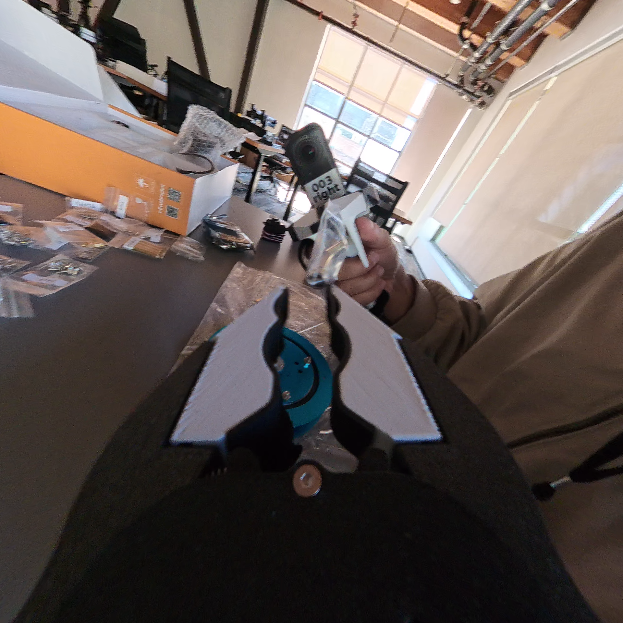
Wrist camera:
Now determine: pixel (x=65, y=466) or pixel (x=351, y=247), which is farther from the camera? Answer in a sentence.
The farther one is pixel (x=351, y=247).
Now determine: the blue disc at (x=303, y=374) or pixel (x=584, y=78), which is farther from the camera? Answer in a sentence.
The farther one is pixel (x=584, y=78).
Now determine: pixel (x=549, y=206) or pixel (x=519, y=361), which is farther from the camera? Answer in a sentence.
The farther one is pixel (x=549, y=206).
Now determine: pixel (x=189, y=100) or pixel (x=405, y=281), which is farther from the camera? Answer in a sentence.
The farther one is pixel (x=189, y=100).
how far between the blue disc at (x=303, y=374) and pixel (x=351, y=247)
Tell me briefly.
roughly 120 millimeters
